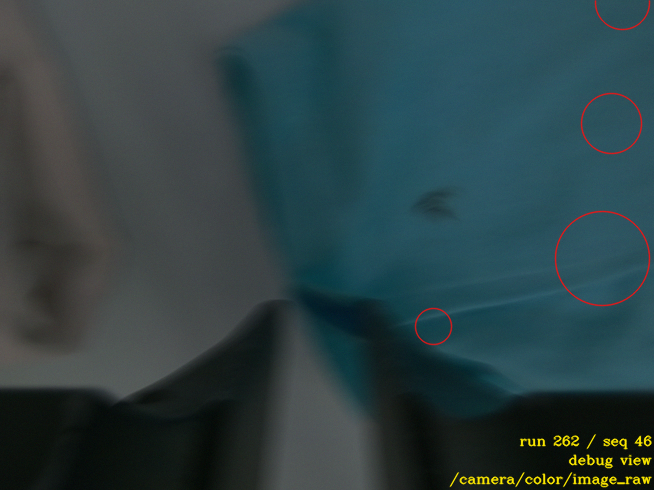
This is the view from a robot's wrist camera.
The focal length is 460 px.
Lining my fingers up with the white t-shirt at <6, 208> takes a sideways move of 107mm left.
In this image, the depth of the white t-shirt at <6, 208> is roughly 154mm.
